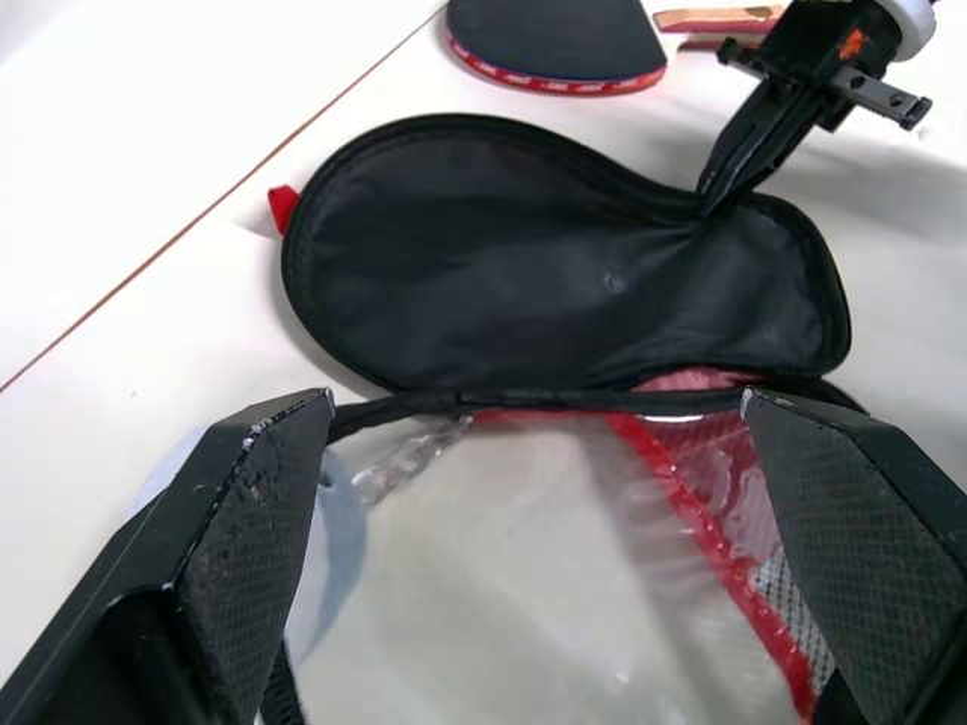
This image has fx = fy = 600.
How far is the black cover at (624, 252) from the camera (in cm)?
30.4
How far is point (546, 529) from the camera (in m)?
0.237
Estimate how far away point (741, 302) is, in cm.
29.2
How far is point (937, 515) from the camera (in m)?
0.062
